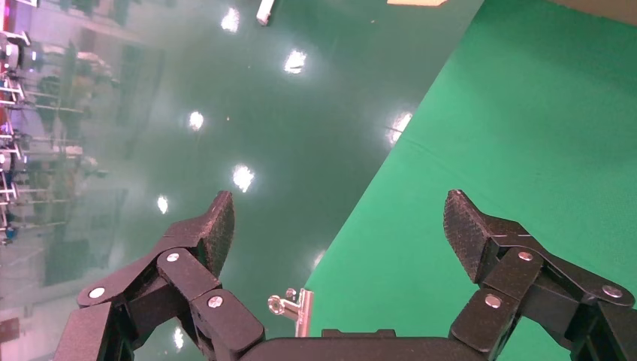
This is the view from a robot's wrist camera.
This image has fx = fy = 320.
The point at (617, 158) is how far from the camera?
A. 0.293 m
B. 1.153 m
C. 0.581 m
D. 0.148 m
A
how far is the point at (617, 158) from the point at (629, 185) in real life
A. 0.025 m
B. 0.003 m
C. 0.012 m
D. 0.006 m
A
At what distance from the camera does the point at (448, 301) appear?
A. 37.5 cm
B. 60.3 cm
A
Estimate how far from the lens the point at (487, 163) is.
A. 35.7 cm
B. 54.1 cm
A
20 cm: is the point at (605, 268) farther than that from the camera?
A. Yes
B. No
A
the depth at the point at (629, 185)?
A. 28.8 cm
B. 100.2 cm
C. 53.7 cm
A
